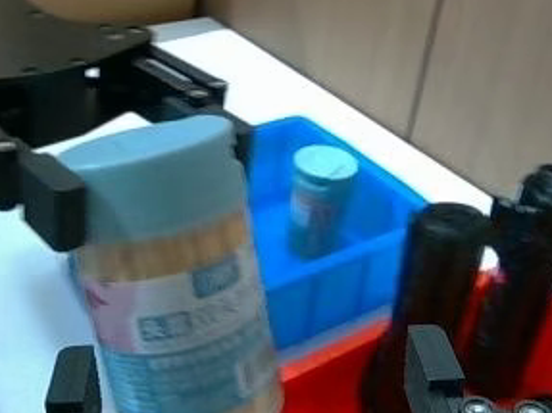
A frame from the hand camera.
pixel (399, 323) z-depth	41 cm
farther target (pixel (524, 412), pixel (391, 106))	pixel (391, 106)
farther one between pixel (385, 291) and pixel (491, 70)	pixel (491, 70)
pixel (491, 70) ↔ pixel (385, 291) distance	25 cm
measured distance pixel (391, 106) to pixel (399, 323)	42 cm
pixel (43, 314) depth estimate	52 cm
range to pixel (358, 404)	46 cm
